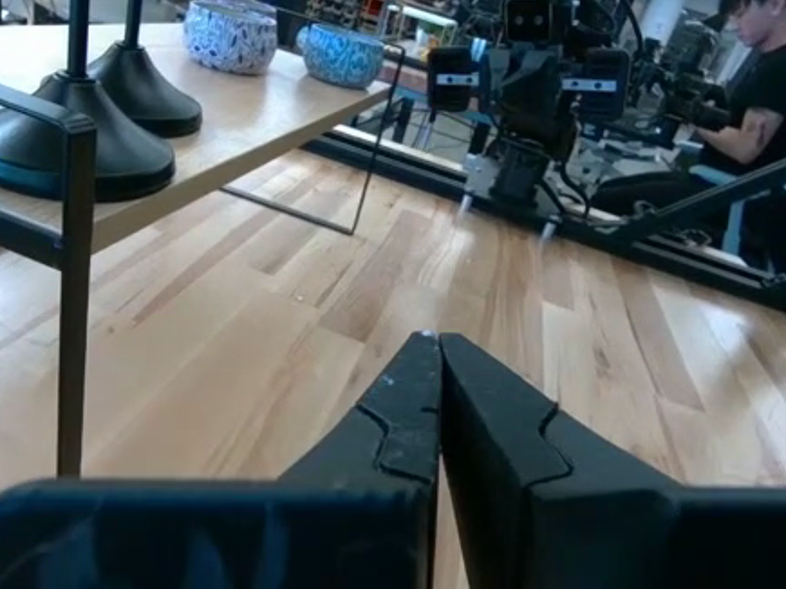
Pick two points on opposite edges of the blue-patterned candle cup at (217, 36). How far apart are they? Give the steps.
Actual span ~ 6.1 cm
Endpoints: (185, 28), (276, 51)
Apparent span = sqrt((276 - 185)**2 + (51 - 28)**2) = 94 px
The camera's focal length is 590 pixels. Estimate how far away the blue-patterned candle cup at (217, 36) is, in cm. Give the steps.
Distance = focal length * actual span / apparent span = 590 * 6.1 / 94 = 38.3 cm
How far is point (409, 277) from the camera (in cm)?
53.7
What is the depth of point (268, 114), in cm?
33.3
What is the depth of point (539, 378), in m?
0.446
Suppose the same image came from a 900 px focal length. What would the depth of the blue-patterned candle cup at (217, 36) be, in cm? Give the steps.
Distance = focal length * actual span / apparent span = 900 * 6.1 / 94 = 58.4 cm
